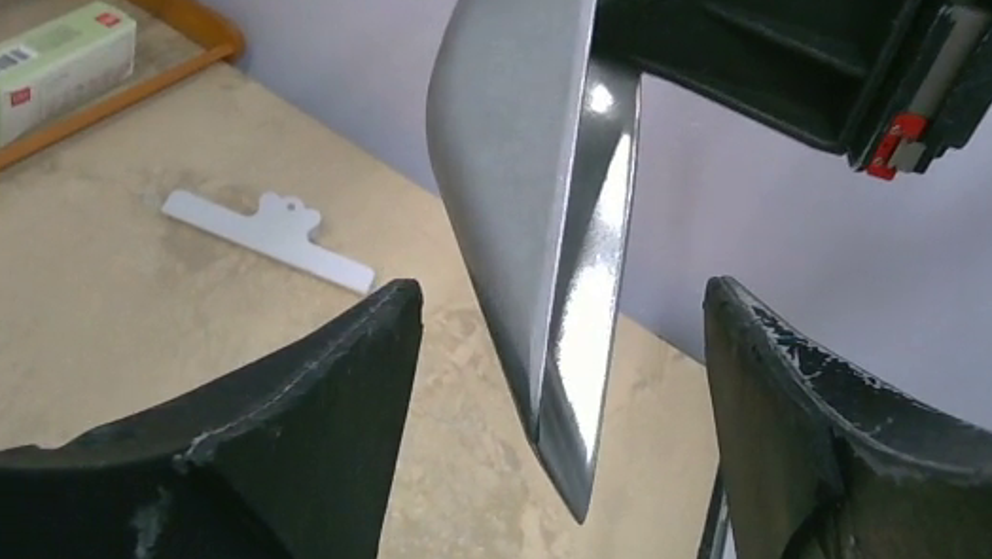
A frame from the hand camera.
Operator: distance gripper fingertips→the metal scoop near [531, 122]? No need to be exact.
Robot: About 4 centimeters.
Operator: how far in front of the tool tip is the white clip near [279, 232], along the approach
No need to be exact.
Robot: About 24 centimeters, forward only.
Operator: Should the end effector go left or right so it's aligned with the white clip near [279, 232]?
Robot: Confirmed: left.
